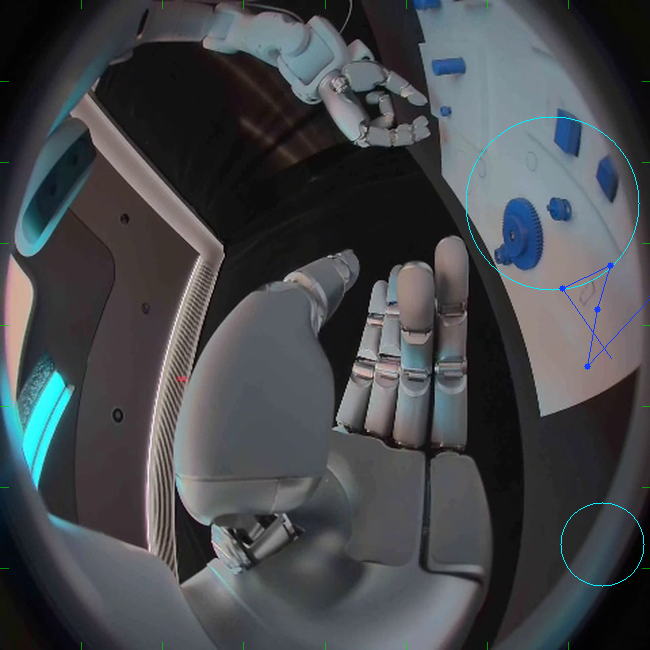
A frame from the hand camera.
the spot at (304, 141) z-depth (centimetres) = 105.5
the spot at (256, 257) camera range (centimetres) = 131.5
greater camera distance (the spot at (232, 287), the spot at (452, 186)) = spot at (232, 287)
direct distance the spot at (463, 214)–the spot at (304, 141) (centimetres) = 125.4
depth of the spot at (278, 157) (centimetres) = 115.8
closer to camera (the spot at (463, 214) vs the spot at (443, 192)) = spot at (463, 214)
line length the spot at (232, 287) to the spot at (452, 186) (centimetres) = 149.8
